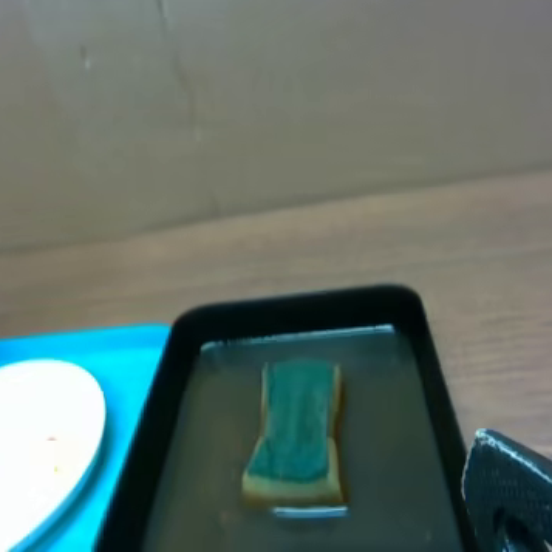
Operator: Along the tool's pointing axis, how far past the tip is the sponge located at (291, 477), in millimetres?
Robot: 127
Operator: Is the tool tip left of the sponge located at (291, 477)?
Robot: yes
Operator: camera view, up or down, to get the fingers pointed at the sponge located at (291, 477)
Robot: down
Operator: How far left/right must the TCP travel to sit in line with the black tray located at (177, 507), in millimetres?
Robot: 28 to the left
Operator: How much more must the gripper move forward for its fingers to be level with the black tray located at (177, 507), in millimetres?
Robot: 141
